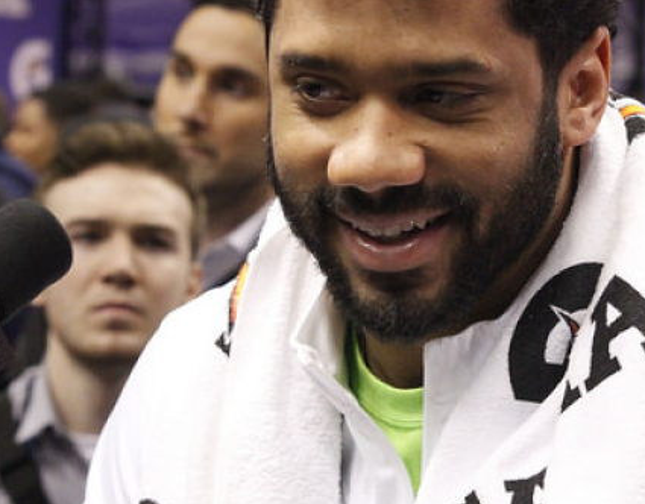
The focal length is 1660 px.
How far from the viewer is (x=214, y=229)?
416 centimetres

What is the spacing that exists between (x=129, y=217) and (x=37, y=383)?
1.19ft

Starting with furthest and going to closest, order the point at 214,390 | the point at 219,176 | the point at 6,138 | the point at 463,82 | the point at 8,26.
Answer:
1. the point at 8,26
2. the point at 6,138
3. the point at 219,176
4. the point at 214,390
5. the point at 463,82

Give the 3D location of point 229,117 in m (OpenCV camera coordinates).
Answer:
(-0.23, -0.33, 4.04)

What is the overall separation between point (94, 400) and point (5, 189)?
1.29 m

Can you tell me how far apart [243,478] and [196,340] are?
215 mm

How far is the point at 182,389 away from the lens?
73.1 inches

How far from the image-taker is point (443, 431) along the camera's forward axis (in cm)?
168

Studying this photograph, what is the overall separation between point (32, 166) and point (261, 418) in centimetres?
433

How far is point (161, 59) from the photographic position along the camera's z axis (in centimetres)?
1163

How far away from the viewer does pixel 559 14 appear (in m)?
1.60

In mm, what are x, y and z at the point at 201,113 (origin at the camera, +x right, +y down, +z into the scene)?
(-296, -339, 4049)

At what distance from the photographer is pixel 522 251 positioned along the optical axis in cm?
166

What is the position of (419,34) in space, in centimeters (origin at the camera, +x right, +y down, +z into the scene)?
(9, -20, 153)

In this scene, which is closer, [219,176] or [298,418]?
[298,418]

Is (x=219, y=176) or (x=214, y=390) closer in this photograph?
(x=214, y=390)

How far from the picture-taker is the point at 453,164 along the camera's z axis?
156 cm

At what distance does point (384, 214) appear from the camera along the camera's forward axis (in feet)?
5.21

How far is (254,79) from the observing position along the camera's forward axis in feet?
13.4

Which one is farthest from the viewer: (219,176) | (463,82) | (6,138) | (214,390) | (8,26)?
(8,26)

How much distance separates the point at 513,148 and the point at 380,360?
1.15ft

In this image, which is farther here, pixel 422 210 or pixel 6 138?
pixel 6 138

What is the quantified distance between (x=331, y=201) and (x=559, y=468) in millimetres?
337
